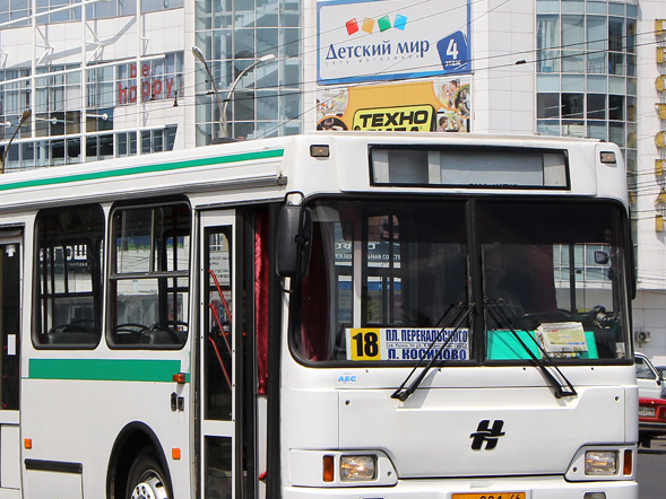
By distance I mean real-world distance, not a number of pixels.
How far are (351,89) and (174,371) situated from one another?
54951 mm

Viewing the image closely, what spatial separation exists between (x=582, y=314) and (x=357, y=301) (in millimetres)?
1533

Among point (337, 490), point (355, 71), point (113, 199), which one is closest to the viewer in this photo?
point (337, 490)

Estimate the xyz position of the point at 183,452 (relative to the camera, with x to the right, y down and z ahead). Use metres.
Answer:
(-0.96, 1.30, 10.41)

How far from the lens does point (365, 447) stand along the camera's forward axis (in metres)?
9.55

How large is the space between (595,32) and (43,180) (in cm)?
5557

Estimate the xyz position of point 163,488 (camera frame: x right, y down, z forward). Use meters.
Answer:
(-1.11, 1.57, 10.63)

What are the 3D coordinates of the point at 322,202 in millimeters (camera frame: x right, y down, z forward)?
(-61, -279, 9709)

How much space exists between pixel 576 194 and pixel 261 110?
57.2 metres

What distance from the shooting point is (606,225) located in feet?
34.5

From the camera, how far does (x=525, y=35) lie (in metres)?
64.4

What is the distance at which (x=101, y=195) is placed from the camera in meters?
11.5

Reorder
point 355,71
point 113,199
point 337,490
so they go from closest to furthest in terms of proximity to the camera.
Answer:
point 337,490, point 113,199, point 355,71

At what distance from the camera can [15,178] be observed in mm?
12501

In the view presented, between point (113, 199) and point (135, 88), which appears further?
point (135, 88)

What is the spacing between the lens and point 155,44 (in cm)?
7128

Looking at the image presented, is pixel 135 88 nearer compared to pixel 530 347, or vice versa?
pixel 530 347

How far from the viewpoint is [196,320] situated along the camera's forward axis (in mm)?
10437

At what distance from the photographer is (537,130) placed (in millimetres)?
64883

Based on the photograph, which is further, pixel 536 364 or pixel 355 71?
pixel 355 71

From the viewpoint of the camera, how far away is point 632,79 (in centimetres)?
6674

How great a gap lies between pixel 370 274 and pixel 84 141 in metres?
62.9

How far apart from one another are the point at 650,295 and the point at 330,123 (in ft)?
51.2
